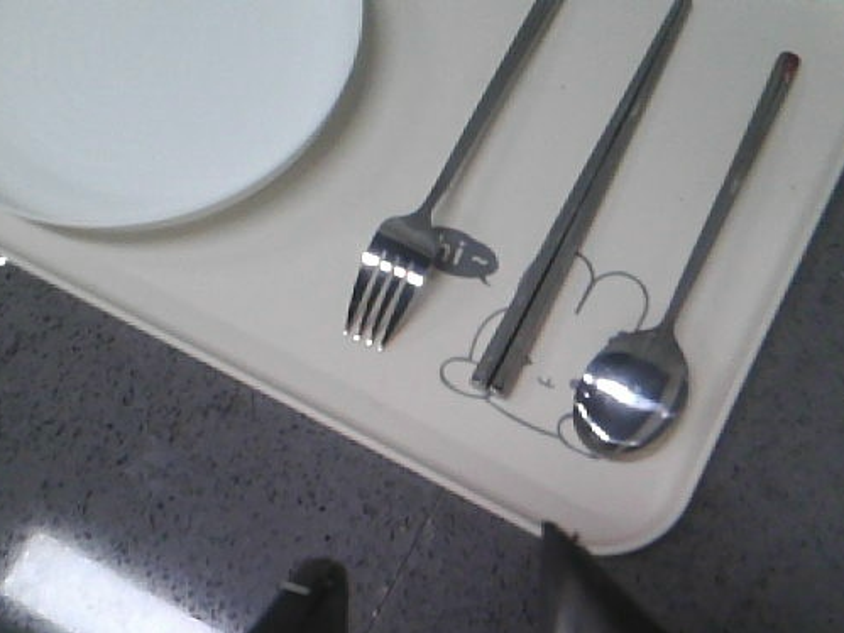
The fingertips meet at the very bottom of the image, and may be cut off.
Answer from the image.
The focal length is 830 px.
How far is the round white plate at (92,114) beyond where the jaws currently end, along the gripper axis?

0.251 metres

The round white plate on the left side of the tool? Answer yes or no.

yes

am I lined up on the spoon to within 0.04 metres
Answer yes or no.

no

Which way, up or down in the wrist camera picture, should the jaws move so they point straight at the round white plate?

up

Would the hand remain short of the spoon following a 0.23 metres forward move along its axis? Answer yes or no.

no

